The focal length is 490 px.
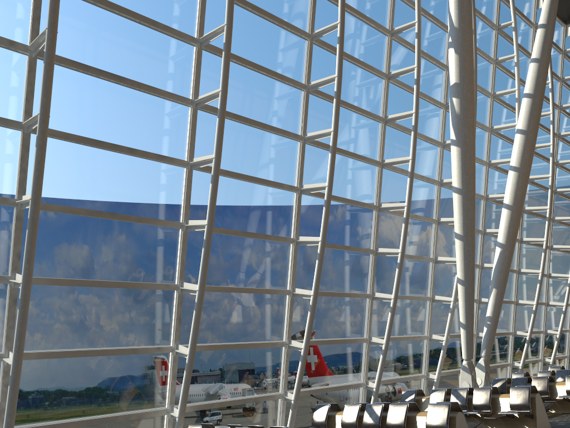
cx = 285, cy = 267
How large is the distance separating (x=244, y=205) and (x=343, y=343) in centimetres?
423

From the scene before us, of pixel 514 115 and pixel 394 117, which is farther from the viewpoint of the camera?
pixel 514 115

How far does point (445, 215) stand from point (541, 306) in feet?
25.4

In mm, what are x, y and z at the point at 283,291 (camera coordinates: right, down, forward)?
(-41, 519, 10448)

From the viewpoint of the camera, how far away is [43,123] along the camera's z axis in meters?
6.42

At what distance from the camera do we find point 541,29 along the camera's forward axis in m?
14.5

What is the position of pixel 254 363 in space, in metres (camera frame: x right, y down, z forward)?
(-0.64, 1.97, 10.11)

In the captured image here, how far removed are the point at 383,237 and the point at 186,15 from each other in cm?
690

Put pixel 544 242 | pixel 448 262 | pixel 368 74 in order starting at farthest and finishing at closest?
1. pixel 544 242
2. pixel 448 262
3. pixel 368 74

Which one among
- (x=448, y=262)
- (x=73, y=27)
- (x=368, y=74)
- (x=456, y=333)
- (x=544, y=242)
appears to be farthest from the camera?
(x=544, y=242)

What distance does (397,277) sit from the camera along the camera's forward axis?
38.6 ft

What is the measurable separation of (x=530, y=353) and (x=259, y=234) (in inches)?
545

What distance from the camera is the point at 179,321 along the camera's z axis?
8.87 meters

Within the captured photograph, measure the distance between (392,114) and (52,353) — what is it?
978 cm

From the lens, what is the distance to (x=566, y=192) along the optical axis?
62.8 feet

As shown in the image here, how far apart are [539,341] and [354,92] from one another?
13254 mm

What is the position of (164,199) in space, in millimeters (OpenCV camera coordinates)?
(-2129, -1192, 8671)

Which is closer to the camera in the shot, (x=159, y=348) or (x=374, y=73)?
(x=159, y=348)

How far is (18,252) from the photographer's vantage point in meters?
7.12

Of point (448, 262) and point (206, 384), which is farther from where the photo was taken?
point (448, 262)

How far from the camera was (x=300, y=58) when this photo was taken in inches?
418

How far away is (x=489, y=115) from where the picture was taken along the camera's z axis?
16.0 m

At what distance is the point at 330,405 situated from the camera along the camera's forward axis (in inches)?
390
